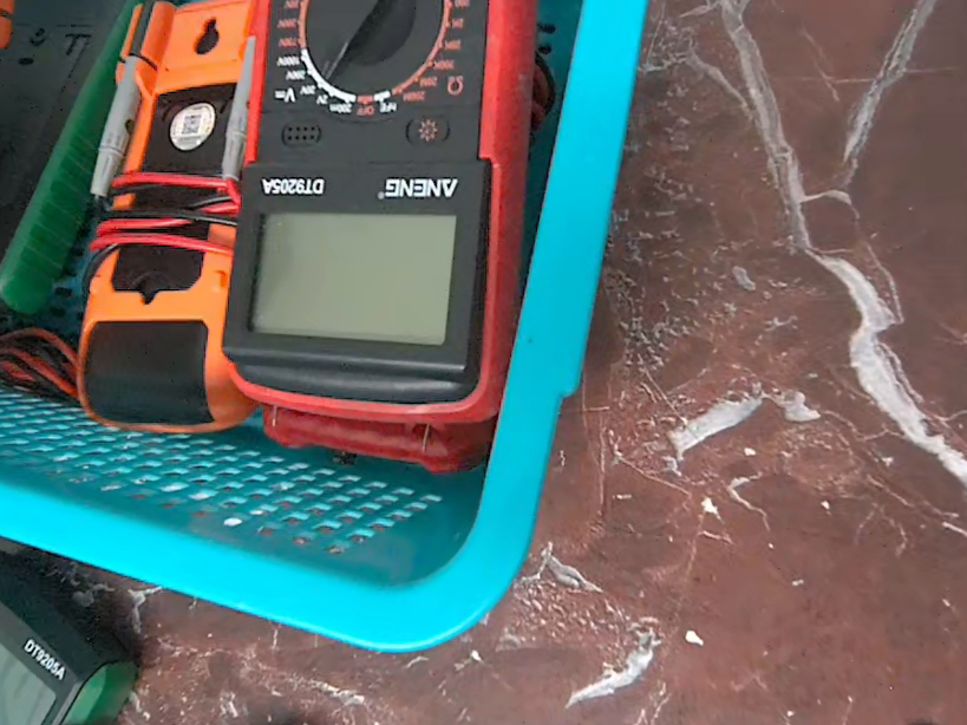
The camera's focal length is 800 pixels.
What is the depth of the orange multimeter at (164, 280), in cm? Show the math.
Real size ~ 16.8 cm
Endpoints: (161, 2), (167, 431)
Apparent size = sqrt((167 - 161)**2 + (431 - 2)**2) = 429 px
Depth = focal length * real size / apparent size = 800 * 16.8 / 429 = 31.3 cm
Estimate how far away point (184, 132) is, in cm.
31.4
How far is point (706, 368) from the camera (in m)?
0.283
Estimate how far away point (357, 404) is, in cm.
22.5
